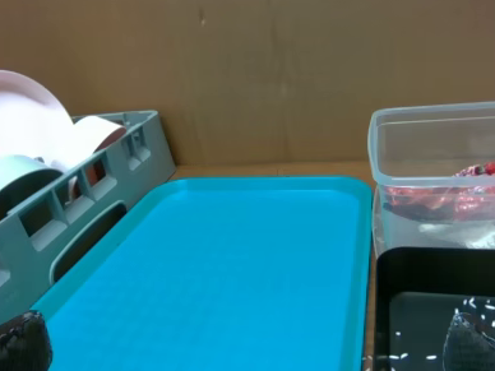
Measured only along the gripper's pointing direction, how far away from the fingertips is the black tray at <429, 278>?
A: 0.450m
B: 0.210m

B: 0.210m

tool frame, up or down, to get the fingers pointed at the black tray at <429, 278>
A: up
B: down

B: down

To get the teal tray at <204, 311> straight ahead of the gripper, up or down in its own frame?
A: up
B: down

B: down

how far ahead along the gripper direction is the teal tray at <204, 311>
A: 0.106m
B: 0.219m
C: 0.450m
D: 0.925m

B: 0.219m

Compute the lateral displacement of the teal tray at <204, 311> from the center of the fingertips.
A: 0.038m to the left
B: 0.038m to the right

A: 0.038m to the left

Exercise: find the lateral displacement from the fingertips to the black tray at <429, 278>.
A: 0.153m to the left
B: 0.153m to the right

B: 0.153m to the right

